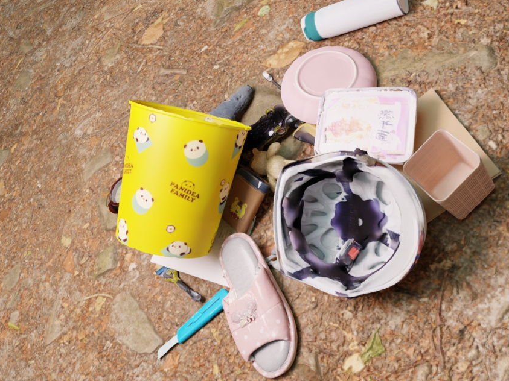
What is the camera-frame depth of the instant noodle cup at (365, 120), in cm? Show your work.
Opposite edges: (315, 123), (415, 123)
True size across the view ≈ 17.6 cm
Apparent size = 415 - 315 = 100 px
Focal length ≈ 550 px
Depth = focal length × true size / apparent size = 550 × 17.6 / 100 = 96.8 cm
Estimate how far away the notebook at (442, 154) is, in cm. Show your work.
Opposite edges: (418, 99), (492, 190)
True size across the view ≈ 20.3 cm
Apparent size = √((492 - 418)² + (190 - 99)²) = 117 px
Depth = focal length × true size / apparent size = 550 × 20.3 / 117 = 95.4 cm
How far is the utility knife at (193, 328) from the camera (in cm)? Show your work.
Opposite edges: (157, 358), (228, 291)
True size across the view ≈ 18.8 cm
Apparent size = √((228 - 157)² + (358 - 291)²) = 98 px
Depth = focal length × true size / apparent size = 550 × 18.8 / 98 = 105.5 cm
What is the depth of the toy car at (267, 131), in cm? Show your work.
Opposite edges: (240, 162), (290, 113)
True size across the view ≈ 14.7 cm
Apparent size = √((290 - 240)² + (162 - 113)²) = 70 px
Depth = focal length × true size / apparent size = 550 × 14.7 / 70 = 115.5 cm
